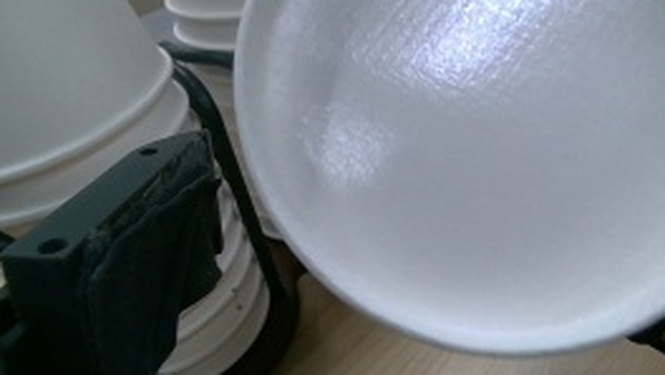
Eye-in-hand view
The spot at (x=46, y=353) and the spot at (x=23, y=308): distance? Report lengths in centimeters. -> 0.7
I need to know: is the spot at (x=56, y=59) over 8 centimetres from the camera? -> yep
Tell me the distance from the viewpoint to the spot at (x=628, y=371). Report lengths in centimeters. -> 21.8
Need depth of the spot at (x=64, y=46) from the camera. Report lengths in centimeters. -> 16.7
